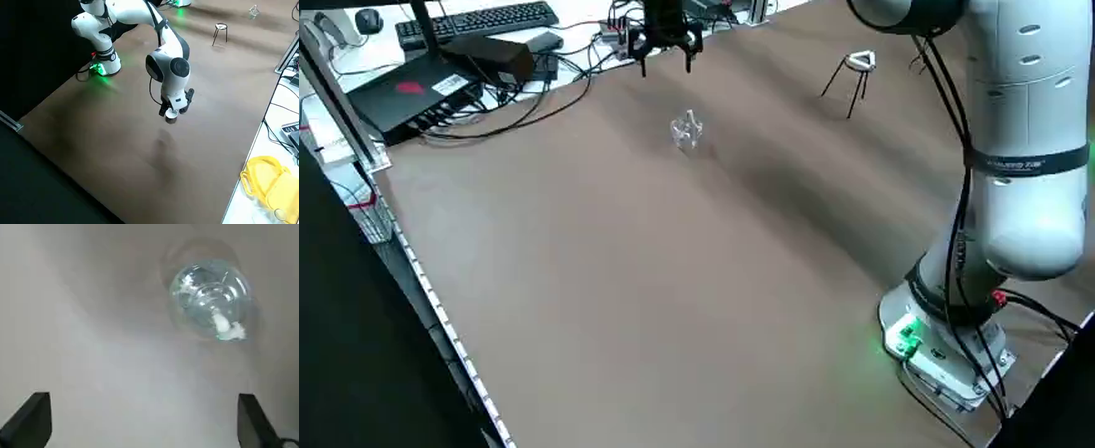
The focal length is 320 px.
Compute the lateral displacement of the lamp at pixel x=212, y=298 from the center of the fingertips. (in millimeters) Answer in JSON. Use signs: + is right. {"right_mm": 57}
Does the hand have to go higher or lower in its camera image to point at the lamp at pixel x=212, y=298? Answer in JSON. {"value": "up"}
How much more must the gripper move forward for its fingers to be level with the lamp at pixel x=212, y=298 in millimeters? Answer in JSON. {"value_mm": 189}
